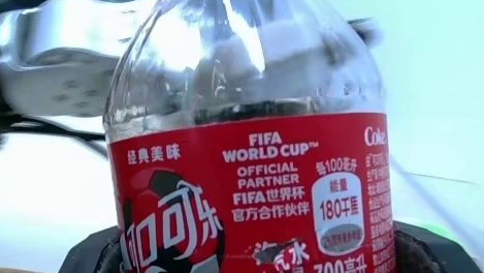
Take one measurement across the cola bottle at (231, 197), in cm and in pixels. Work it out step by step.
Physical size ≈ 5.0 cm
Edge pixels: (118, 205), (388, 188)
Apparent size = √((388 - 118)² + (205 - 188)²) = 271 px
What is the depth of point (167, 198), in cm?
6.8
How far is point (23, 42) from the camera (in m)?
0.223
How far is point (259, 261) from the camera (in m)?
0.065
